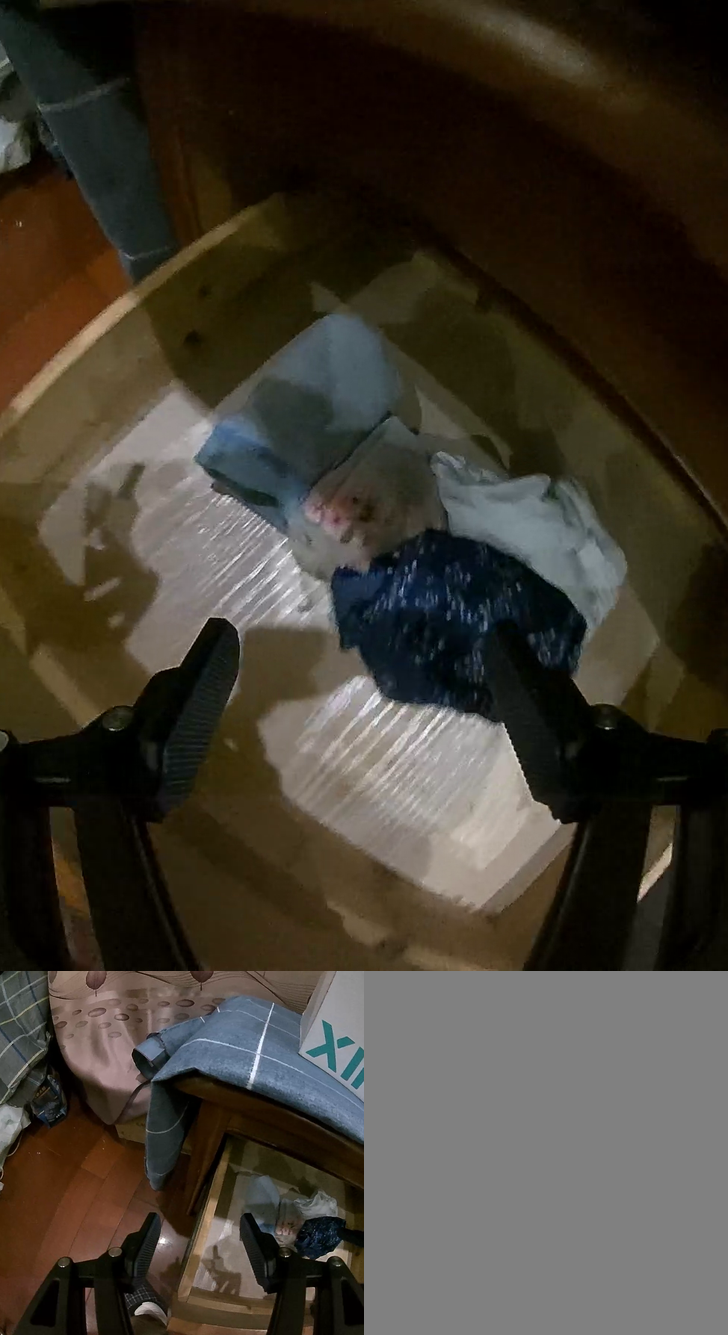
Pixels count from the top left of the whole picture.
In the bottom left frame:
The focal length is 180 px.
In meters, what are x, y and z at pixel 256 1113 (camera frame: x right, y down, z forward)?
(0.046, -0.025, 0.106)

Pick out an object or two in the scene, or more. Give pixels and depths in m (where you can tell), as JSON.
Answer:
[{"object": "dark blue underwear", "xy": [319, 1235], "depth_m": 0.182}, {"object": "pink sheet", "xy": [113, 1035], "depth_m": 0.392}, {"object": "plaid pillow", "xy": [2, 1035]}, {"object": "blue checked cloth", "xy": [232, 1050], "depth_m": 0.091}, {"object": "wooden floor", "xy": [68, 1184], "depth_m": 0.525}]

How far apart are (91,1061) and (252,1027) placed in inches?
17.86

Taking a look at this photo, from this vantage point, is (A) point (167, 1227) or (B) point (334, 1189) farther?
(A) point (167, 1227)

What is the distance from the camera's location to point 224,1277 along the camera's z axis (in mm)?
215

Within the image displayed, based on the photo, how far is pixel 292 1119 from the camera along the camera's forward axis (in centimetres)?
9.8

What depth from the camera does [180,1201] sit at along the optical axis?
1.724 feet

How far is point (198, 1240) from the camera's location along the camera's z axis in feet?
0.60

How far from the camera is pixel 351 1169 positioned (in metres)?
0.14

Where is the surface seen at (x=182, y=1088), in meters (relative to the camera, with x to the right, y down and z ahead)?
(0.000, -0.041, 0.112)

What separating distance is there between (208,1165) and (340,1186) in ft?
1.10

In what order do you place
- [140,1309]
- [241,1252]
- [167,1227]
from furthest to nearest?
1. [167,1227]
2. [140,1309]
3. [241,1252]

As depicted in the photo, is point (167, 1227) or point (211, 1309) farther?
point (167, 1227)

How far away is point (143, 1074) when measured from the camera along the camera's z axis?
1.344 feet

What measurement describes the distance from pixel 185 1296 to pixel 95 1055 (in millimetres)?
554

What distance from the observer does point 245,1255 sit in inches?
9.16

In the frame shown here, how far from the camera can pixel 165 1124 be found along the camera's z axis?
157mm

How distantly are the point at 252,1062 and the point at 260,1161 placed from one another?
26.3 cm
